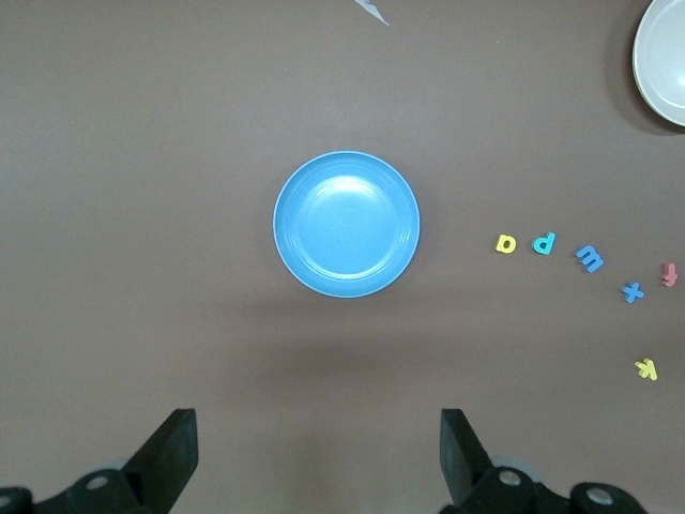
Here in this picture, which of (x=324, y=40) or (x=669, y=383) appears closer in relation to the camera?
(x=324, y=40)

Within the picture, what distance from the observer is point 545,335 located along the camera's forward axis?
0.602 meters

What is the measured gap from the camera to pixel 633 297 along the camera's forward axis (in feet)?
1.930

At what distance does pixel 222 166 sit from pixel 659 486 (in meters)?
0.812

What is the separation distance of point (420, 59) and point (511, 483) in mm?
554

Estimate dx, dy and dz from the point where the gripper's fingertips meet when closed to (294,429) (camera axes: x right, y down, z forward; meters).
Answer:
(-0.067, 0.193, 0.462)

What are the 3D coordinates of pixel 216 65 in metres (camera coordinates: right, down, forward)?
(-0.173, -0.262, 0.551)

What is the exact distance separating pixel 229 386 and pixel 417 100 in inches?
19.24

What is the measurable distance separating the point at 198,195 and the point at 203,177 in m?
0.026

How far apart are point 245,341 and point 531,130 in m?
0.498

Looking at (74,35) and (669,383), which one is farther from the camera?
(669,383)

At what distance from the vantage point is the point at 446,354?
60.7 centimetres

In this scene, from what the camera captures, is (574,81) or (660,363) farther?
(660,363)

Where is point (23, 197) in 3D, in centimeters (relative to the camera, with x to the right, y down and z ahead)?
(-45.4, -9.0, 57.8)

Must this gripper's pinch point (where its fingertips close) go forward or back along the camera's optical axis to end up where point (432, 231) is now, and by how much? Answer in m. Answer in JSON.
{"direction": "forward", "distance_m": 0.417}

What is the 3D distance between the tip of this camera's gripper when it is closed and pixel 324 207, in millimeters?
429

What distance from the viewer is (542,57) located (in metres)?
0.546

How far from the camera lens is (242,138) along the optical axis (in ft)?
1.853

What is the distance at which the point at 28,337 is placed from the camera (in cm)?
60.9

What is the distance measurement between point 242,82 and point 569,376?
0.627 meters

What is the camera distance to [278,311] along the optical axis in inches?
23.61

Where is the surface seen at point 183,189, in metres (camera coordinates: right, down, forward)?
(-0.226, -0.101, 0.575)

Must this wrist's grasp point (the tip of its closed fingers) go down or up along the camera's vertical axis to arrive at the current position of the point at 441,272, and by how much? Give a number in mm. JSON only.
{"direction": "up", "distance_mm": 47}

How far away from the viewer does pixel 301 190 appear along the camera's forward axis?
56.2 cm

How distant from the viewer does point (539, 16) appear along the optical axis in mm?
539
